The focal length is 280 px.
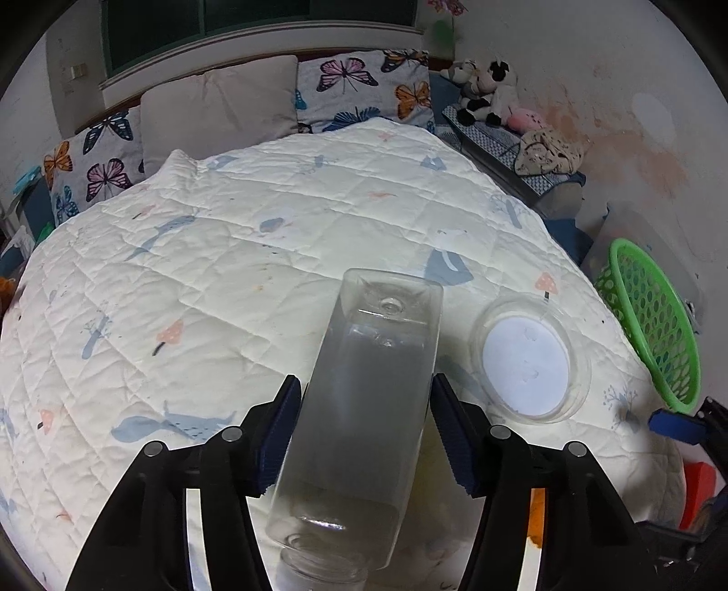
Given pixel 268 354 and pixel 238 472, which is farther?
pixel 268 354

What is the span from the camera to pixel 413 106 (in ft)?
2.836

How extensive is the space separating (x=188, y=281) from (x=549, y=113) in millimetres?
1313

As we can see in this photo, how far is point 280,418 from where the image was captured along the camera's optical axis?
89 millimetres

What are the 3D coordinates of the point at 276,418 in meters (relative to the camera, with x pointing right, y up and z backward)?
(-0.029, -0.037, -0.087)

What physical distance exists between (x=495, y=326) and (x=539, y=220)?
0.590 feet

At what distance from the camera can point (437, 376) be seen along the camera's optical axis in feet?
0.375

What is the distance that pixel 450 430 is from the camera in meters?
0.090

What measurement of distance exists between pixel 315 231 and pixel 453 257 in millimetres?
119

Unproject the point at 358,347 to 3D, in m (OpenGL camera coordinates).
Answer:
(-0.002, -0.017, -0.127)

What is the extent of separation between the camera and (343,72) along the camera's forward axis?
71.3 centimetres

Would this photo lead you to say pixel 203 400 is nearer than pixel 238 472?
No

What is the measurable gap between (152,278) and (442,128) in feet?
4.250

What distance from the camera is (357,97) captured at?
777mm

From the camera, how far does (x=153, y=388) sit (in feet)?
0.467

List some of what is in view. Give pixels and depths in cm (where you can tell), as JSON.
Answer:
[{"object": "white quilt", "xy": [227, 254], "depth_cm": 21.1}, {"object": "clear plastic bottle", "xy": [364, 409]}]

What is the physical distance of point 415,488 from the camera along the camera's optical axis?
0.124m

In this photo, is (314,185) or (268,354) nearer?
(268,354)
